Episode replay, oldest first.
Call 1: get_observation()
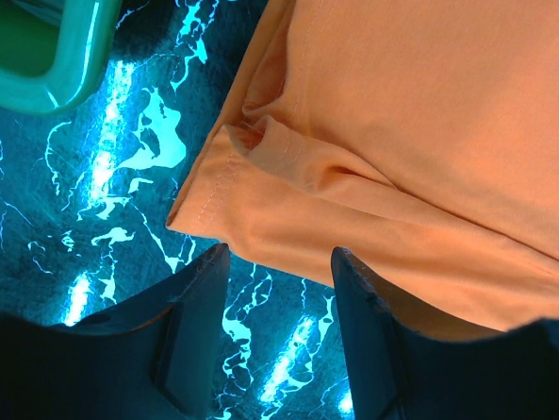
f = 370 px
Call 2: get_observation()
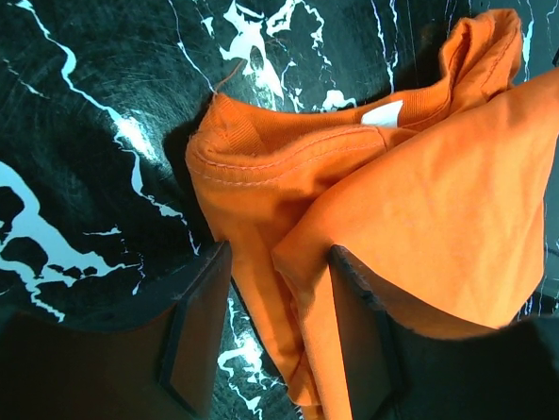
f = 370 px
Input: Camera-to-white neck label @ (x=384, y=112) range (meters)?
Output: Approx. 0.180m.
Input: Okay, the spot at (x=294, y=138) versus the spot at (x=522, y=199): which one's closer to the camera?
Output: The spot at (x=294, y=138).
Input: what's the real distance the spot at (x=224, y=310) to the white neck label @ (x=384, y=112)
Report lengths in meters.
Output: Approx. 0.120m.
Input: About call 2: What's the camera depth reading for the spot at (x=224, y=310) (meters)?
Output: Approx. 0.136m.
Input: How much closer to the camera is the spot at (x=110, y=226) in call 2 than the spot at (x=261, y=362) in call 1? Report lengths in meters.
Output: 0.143m.
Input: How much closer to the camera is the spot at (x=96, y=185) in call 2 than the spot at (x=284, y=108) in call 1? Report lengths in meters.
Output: 0.032m.
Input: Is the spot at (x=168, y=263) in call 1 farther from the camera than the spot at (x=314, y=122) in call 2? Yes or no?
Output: Yes.
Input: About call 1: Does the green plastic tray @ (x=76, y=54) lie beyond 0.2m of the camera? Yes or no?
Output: No.
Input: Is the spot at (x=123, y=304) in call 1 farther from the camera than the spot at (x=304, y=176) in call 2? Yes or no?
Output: No.
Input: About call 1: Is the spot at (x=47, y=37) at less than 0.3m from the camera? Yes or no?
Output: Yes.
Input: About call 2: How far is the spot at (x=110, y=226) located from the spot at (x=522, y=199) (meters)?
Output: Approx. 0.223m.
